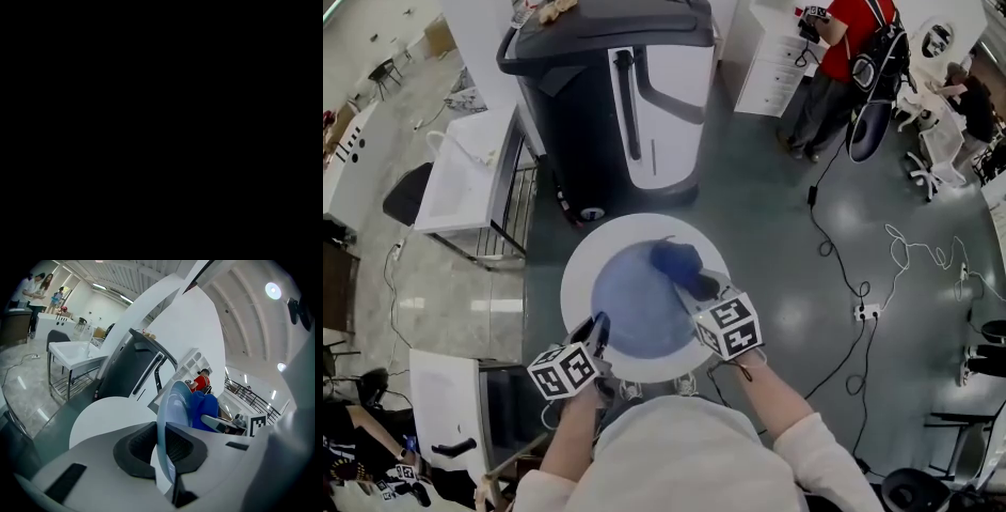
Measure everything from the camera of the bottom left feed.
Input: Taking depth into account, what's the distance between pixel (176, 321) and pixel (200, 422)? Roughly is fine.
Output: roughly 8 feet
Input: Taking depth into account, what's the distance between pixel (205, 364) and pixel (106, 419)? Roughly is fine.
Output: roughly 9 feet
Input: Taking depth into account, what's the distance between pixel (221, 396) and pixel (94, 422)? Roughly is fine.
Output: roughly 23 feet
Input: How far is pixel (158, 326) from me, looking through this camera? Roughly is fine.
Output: roughly 5 feet
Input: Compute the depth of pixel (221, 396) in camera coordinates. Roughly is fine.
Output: roughly 16 feet
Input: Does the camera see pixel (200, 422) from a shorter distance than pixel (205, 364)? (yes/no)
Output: yes
